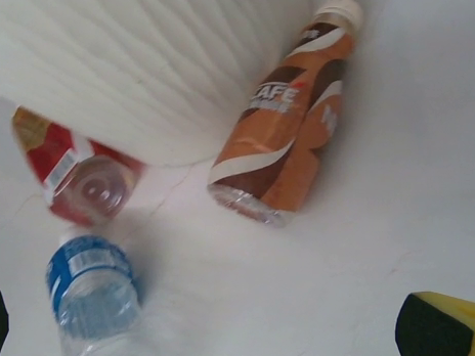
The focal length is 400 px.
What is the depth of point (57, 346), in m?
0.337
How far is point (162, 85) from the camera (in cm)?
23.6
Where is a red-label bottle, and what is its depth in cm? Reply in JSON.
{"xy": [75, 171], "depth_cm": 31.2}
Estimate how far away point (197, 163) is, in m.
0.330
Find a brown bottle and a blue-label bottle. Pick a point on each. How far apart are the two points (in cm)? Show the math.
Brown bottle: at (290, 125), depth ≈ 23.5 cm
Blue-label bottle: at (100, 314), depth ≈ 26.7 cm
Offset in the image plane ≈ 17.1 cm
Depth offset = 26.7 - 23.5 = 3.2 cm
Straight-line distance = sqrt(offset in the image plane^2 + depth offset^2) = sqrt(17.1^2 + 3.2^2) = 17.4 cm
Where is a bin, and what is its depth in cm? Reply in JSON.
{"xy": [126, 23], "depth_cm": 19.5}
